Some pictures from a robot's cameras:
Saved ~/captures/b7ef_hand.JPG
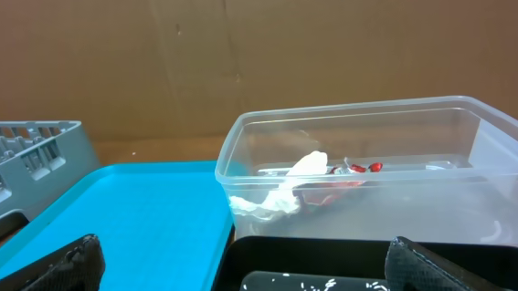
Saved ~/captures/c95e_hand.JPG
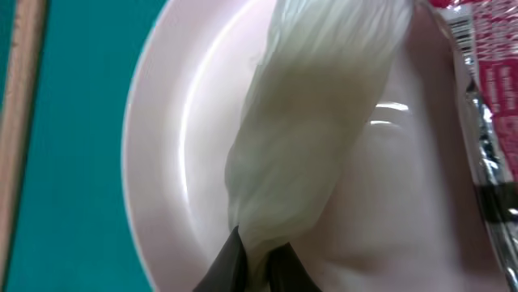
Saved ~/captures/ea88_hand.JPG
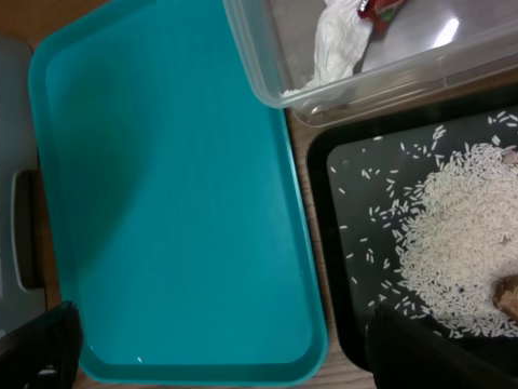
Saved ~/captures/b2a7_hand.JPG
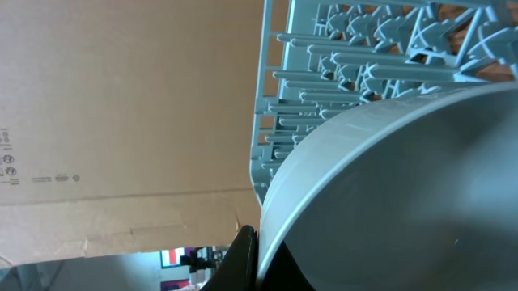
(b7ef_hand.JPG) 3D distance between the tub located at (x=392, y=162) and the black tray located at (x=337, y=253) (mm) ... 223
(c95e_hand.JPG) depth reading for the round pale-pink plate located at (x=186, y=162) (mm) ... 108
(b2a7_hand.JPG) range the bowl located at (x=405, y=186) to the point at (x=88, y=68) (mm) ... 524
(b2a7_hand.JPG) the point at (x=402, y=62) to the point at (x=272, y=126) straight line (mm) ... 273
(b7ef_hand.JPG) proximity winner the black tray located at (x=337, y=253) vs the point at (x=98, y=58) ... black tray located at (x=337, y=253)
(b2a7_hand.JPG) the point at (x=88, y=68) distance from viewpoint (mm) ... 460
